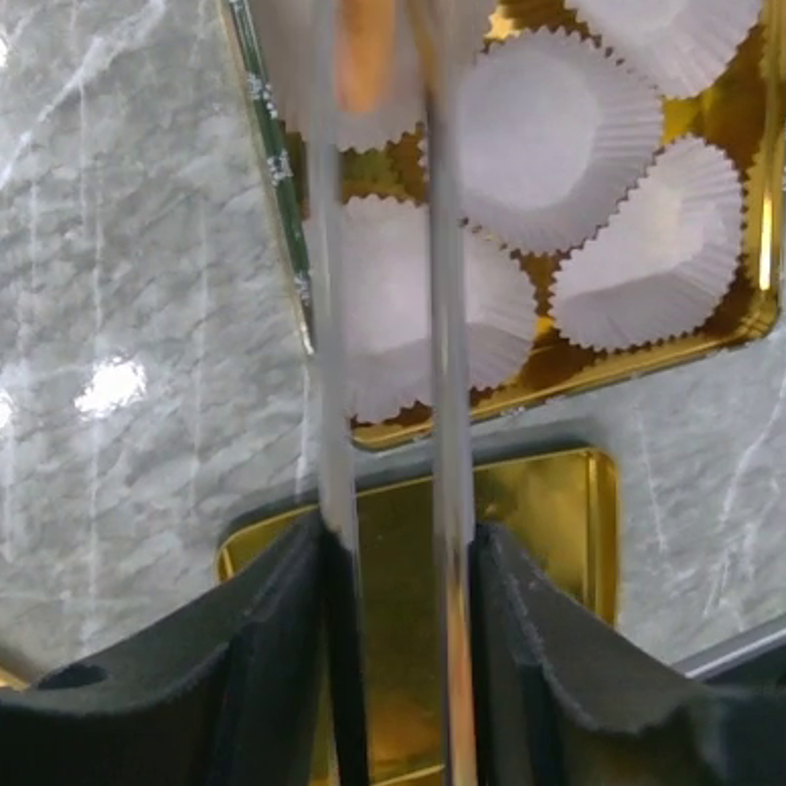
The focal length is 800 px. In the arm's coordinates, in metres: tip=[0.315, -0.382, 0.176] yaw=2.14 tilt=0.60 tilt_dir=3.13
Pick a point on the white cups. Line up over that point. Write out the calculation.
White cups: at (545, 142)
Spot straight below the gripper: (267, 331)
Error right in the image ≈ 0.093 m
Error up in the image ≈ 0.065 m
Image right, in the arm's axes = (cos(yaw), sin(yaw)) = (cos(2.14), sin(2.14)) = (-0.539, 0.842)
Image up, in the arm's axes = (-sin(yaw), cos(yaw)) = (-0.842, -0.539)
Move = error right * image right + error up * image up = 0.093 * (-0.539, 0.842) + 0.065 * (-0.842, -0.539) = (-0.105, 0.043) m
Goal = tip + move = (0.315, -0.382) + (-0.105, 0.043) = (0.210, -0.339) m
Length of the move = sqrt((-0.105)^2 + 0.043^2) = 0.113 m
Already lined up (within 0.02 m)? 0.113 >= 0.02, so no
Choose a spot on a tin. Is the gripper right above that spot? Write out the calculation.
Tin: at (278, 173)
Spot straight below the gripper: (267, 331)
Error right in the image ≈ 0.005 m
Error up in the image ≈ 0.055 m
Image right, in the arm's axes = (cos(yaw), sin(yaw)) = (cos(2.14), sin(2.14)) = (-0.539, 0.842)
Image up, in the arm's axes = (-sin(yaw), cos(yaw)) = (-0.842, -0.539)
Move = error right * image right + error up * image up = 0.005 * (-0.539, 0.842) + 0.055 * (-0.842, -0.539) = (-0.049, -0.025) m
Goal = tip + move = (0.315, -0.382) + (-0.049, -0.025) = (0.266, -0.407) m
Length of the move = sqrt((-0.049)^2 + (-0.025)^2) = 0.055 m
Lined up (within 0.02 m)? 0.055 >= 0.02, so no
